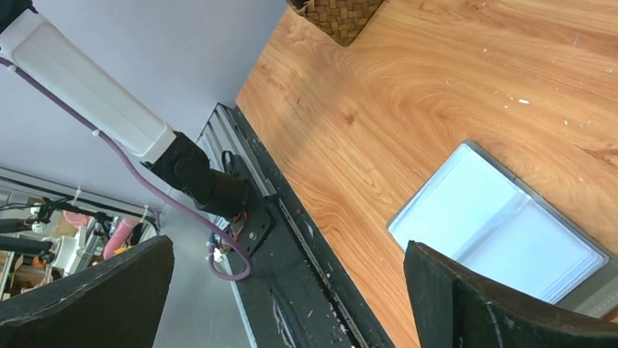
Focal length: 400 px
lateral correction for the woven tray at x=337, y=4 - Right.
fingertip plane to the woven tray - 15.5 inches.
